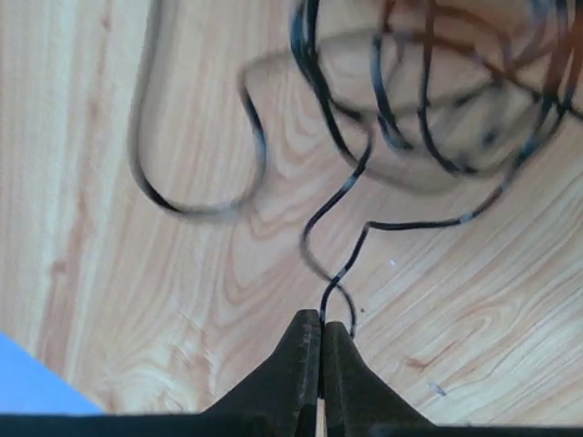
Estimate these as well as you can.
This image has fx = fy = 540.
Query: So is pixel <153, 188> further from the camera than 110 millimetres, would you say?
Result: yes
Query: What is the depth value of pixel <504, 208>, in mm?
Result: about 158 millimetres
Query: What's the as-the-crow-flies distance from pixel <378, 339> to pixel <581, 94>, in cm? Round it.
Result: about 12 centimetres
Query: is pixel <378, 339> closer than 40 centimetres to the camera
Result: yes
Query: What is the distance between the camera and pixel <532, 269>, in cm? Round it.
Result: about 16 centimetres
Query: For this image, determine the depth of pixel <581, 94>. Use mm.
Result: about 134 millimetres
